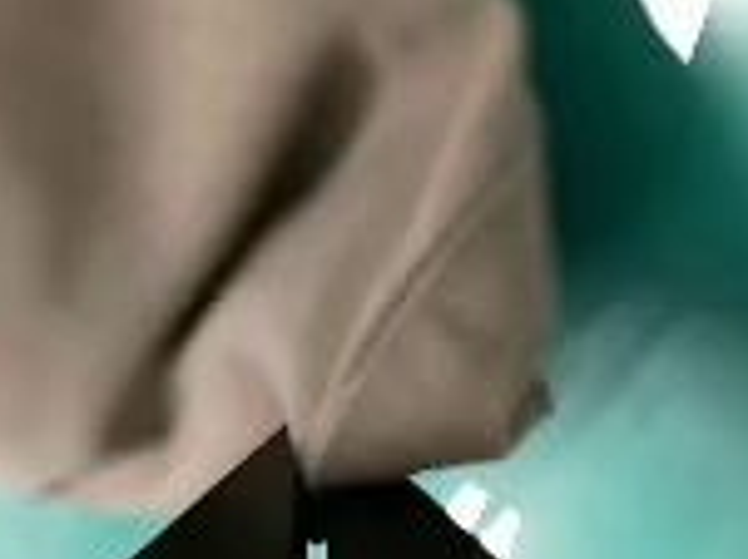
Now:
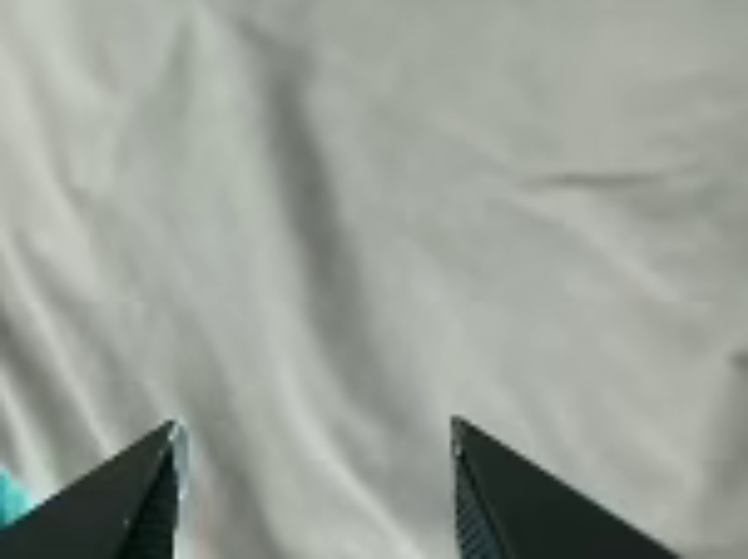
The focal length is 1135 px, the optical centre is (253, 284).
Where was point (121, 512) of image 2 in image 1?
on the gripper
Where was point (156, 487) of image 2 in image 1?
on the gripper
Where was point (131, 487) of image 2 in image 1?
on the gripper
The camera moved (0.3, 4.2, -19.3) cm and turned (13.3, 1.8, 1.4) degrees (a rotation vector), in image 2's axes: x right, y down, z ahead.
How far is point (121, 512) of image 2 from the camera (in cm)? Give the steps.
In image 1: it moves with the camera, so can't triangulate
Estimated depth ≈ 13.5 cm
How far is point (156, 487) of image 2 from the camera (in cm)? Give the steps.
In image 1: it moves with the camera, so can't triangulate
Estimated depth ≈ 14.6 cm
